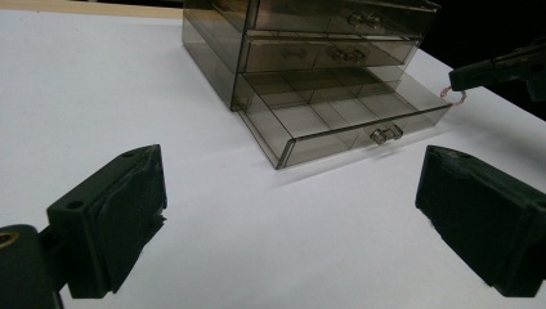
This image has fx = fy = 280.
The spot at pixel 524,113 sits 0.439 m from the camera.
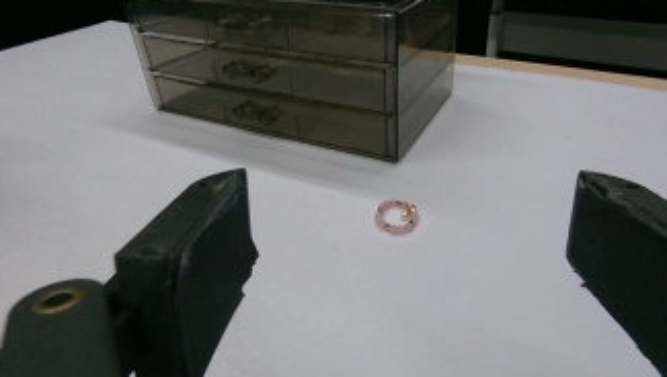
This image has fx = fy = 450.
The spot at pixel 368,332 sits 0.196 m from the camera.
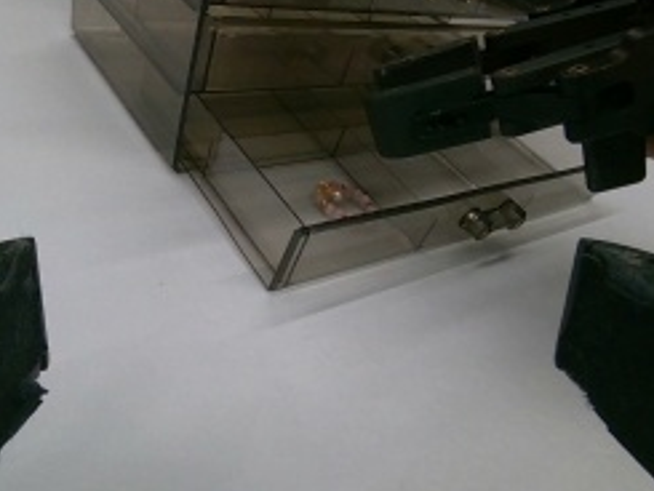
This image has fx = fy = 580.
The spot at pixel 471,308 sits 0.242 m from the camera.
